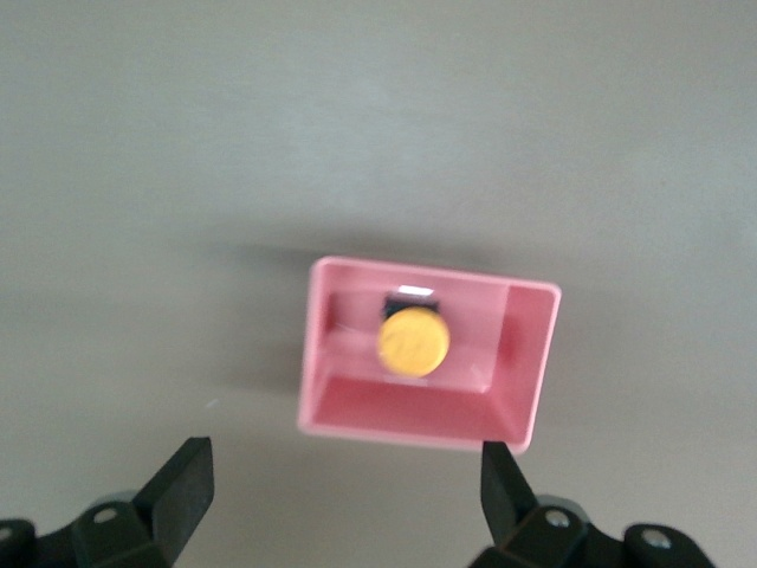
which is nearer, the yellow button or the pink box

The yellow button

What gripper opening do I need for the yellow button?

~4.0cm

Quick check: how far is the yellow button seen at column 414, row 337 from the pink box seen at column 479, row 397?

~11.9cm

